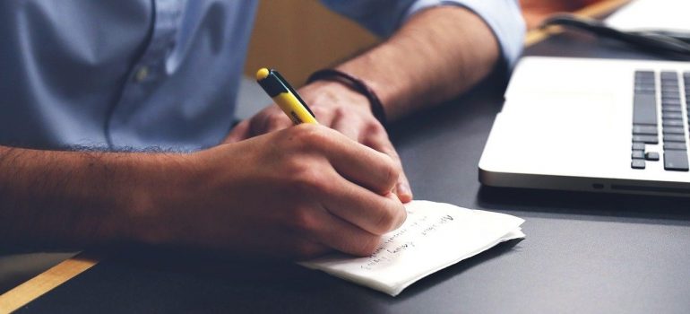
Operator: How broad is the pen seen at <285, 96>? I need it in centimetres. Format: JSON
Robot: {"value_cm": 1.4}
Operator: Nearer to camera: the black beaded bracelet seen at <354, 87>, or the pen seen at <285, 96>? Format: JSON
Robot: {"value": "pen"}
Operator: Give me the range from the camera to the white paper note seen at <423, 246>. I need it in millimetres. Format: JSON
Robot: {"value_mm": 763}
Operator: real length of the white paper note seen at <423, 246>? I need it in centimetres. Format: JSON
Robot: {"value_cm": 13.7}
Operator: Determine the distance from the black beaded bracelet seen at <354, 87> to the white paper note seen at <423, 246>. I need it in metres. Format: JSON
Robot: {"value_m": 0.274}
